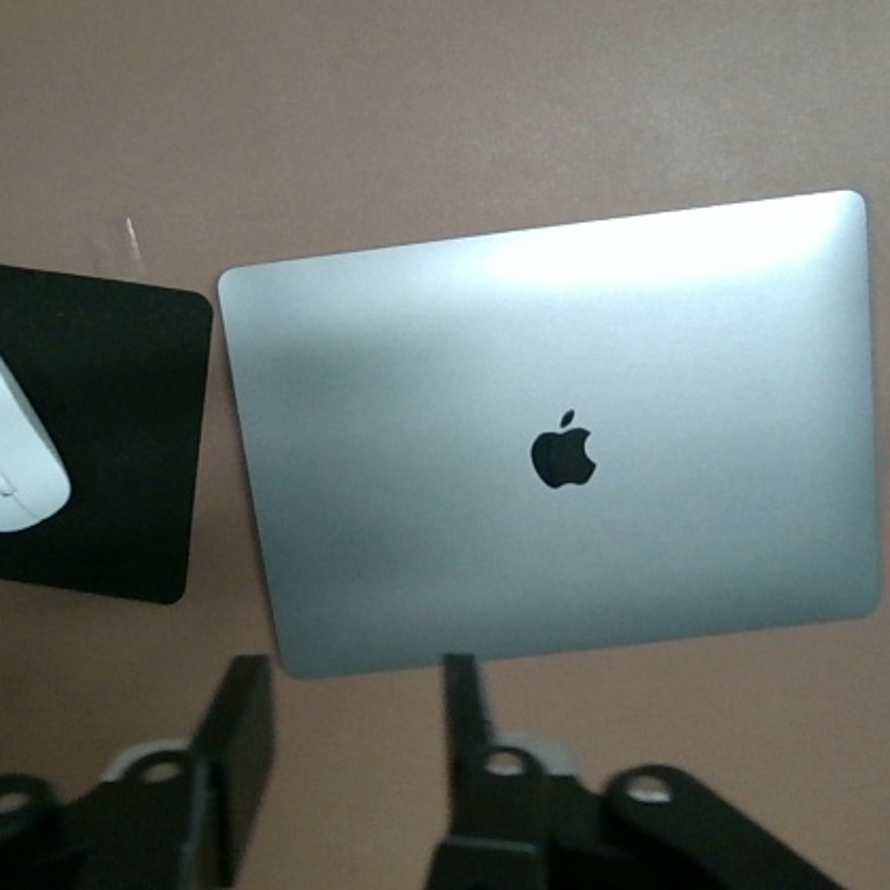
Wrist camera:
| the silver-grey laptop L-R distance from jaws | right: 94 mm |
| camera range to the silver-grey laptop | 397 mm |
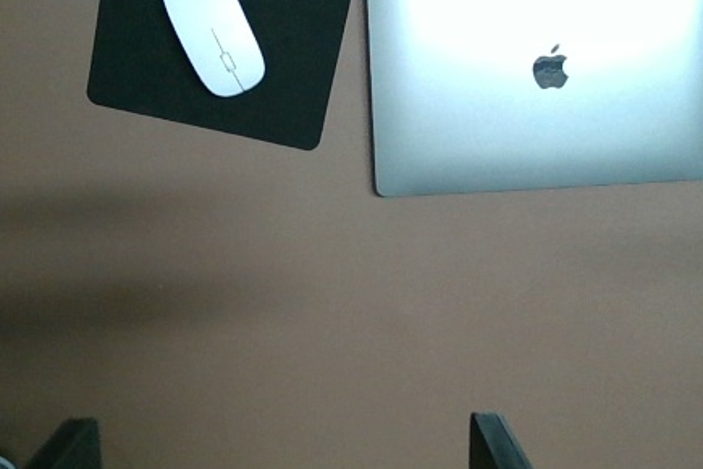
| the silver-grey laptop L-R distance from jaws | right: 190 mm |
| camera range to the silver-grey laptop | 531 mm |
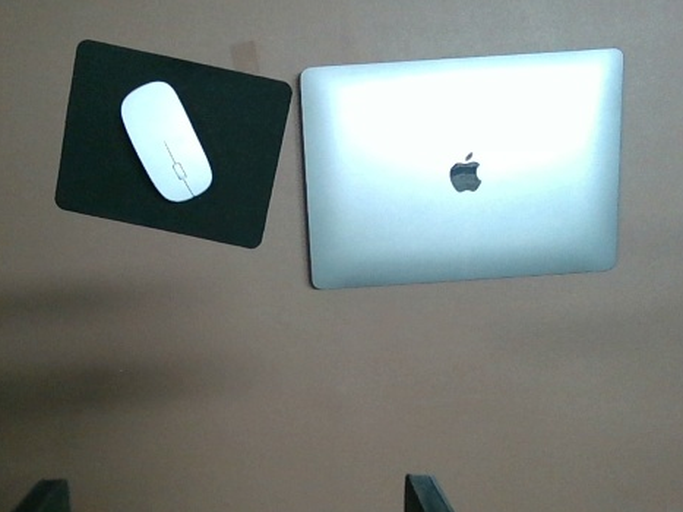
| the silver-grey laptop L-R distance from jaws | right: 178 mm |
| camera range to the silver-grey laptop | 542 mm |
